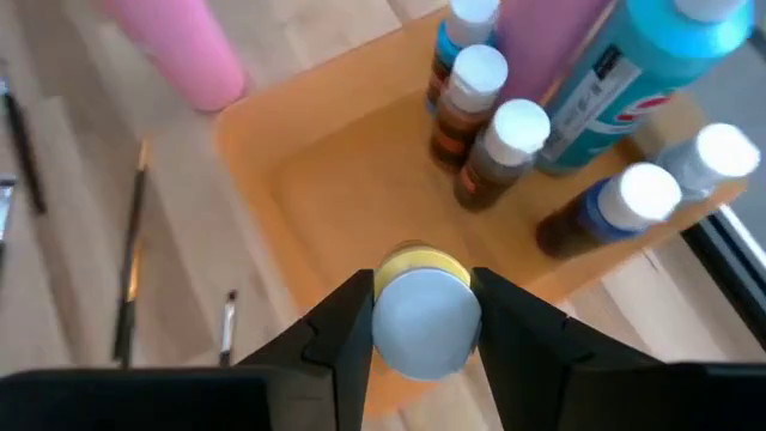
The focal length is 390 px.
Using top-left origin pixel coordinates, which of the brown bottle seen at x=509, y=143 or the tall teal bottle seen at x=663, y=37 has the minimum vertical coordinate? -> The tall teal bottle
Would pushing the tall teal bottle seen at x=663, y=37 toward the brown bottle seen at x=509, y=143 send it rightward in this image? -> No
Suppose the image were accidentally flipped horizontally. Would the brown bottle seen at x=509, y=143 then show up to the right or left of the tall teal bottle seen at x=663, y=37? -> Right
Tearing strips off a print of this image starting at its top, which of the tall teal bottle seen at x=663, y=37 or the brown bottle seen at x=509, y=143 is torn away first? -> The tall teal bottle
